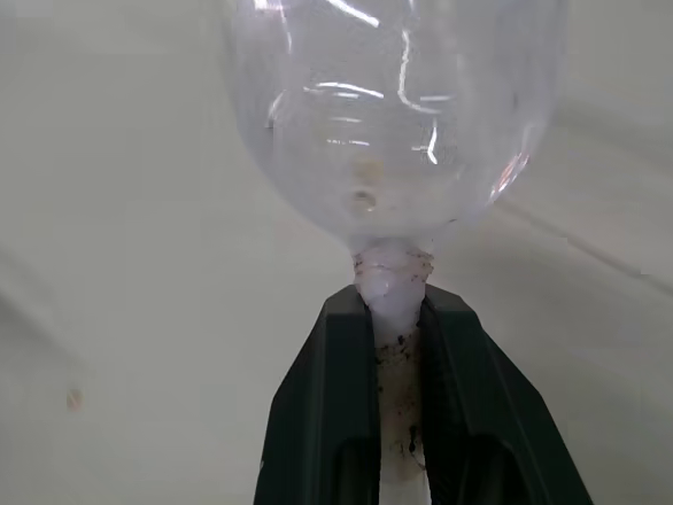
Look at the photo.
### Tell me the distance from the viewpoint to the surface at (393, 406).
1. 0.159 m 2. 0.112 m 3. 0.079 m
3. 0.079 m

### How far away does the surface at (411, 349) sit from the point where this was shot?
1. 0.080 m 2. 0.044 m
1. 0.080 m

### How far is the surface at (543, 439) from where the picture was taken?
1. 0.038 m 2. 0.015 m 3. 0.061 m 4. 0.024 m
3. 0.061 m

